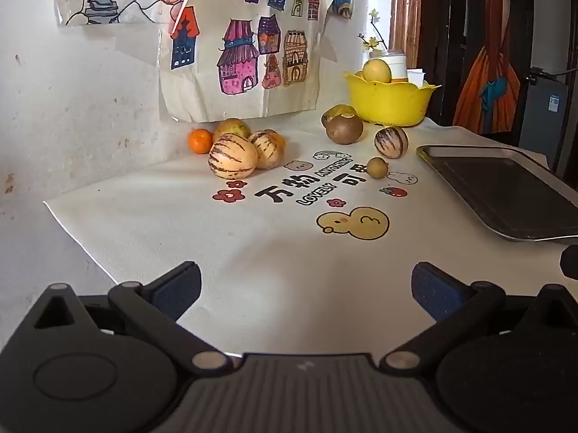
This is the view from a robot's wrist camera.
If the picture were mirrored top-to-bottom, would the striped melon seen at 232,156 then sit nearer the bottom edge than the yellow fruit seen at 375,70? no
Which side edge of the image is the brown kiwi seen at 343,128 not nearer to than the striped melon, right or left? left
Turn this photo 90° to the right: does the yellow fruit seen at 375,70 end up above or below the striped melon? below
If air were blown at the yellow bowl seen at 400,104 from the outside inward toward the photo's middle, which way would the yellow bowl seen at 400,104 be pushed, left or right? left
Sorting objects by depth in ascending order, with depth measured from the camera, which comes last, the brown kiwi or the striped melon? the brown kiwi
